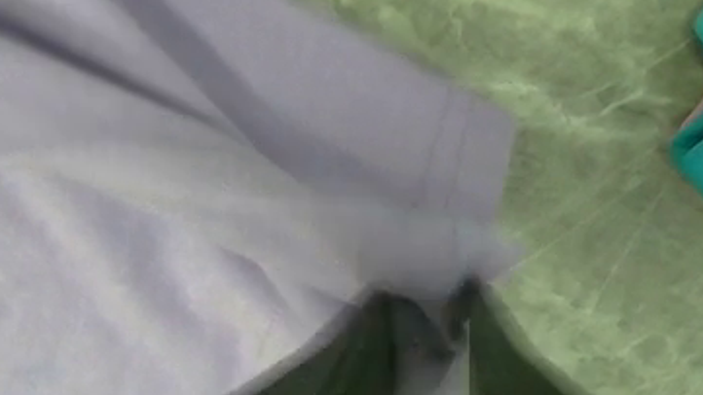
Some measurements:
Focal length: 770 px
Left or right: which way must the jaws travel to line up with the fabric at pixel (113,174)?
A) left B) right
A
how far ahead of the gripper tips is the fabric at pixel (113,174) along its axis
A) 14.5 cm B) 8.6 cm C) 5.1 cm D) 24.5 cm
C
